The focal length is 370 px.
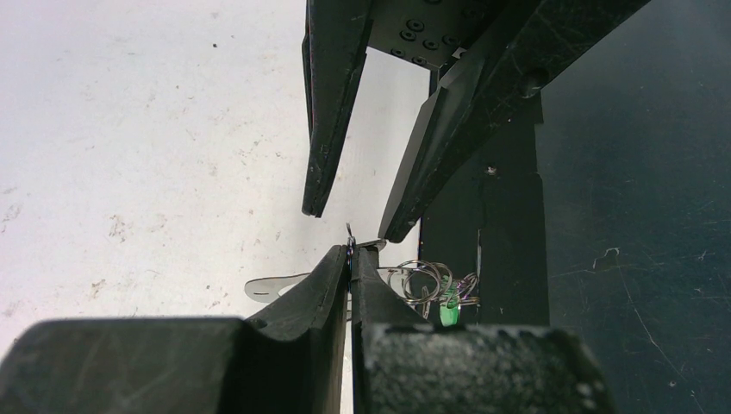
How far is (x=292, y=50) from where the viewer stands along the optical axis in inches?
20.14

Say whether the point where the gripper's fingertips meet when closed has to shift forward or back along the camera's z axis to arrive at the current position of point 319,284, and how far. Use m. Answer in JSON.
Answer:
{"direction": "back", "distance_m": 0.048}

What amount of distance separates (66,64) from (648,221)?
30.76 inches

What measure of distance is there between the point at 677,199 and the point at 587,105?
0.473 feet

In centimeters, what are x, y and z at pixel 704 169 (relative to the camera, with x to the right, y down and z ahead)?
(38.3, -4.7, 41.3)

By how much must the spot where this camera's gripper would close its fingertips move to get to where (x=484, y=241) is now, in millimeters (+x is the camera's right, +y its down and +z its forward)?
(135, 14, 249)

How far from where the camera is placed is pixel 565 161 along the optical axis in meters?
0.426

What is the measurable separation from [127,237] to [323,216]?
0.232m

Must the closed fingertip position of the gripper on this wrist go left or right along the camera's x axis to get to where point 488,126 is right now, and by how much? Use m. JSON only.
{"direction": "right", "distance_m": 0.045}

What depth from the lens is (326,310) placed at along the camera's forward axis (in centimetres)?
8.5

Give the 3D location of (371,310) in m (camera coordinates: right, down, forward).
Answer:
(0.002, 0.022, 0.083)

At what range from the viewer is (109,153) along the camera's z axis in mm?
474

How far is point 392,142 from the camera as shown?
450mm

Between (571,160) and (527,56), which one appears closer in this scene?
(527,56)

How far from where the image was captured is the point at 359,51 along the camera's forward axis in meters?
0.108

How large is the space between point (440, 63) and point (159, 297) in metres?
0.389

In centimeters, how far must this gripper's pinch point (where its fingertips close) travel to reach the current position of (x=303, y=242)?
27.2

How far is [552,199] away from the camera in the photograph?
1.351ft

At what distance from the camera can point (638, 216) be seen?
1.310ft

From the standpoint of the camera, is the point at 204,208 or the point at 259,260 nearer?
the point at 259,260

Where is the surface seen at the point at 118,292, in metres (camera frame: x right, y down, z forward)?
(-0.271, 0.090, 0.409)

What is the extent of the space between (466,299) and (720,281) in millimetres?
255

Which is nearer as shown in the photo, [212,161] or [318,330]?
[318,330]

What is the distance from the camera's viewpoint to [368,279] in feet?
0.347

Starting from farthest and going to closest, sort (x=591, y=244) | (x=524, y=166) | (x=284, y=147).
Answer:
(x=284, y=147)
(x=524, y=166)
(x=591, y=244)

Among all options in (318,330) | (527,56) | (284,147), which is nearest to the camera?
(318,330)

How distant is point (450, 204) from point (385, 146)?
0.346ft
